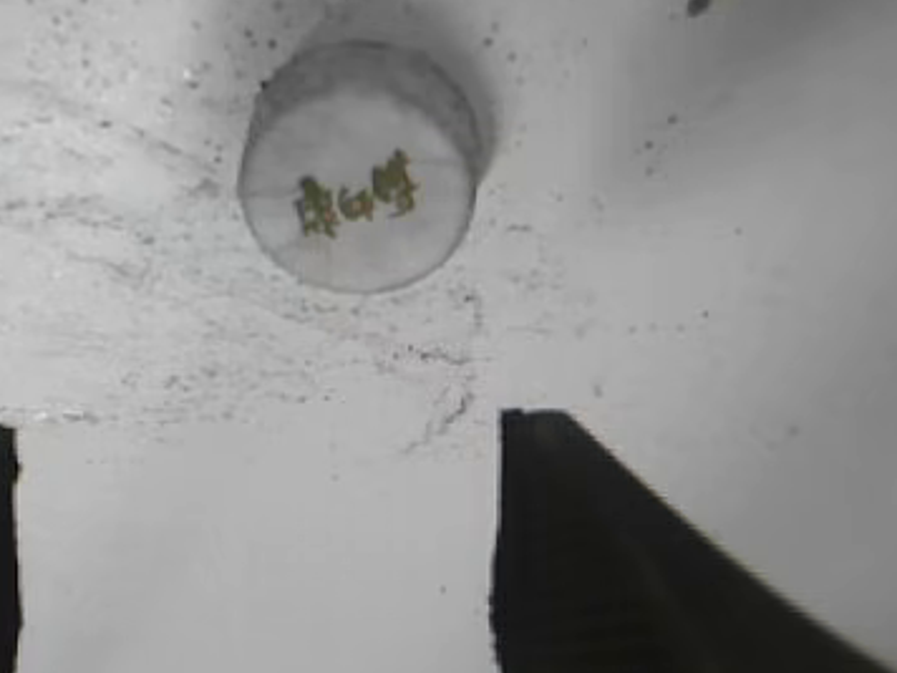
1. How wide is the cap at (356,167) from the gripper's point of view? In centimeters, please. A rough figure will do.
3 cm
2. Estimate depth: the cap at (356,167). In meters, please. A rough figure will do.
0.15 m
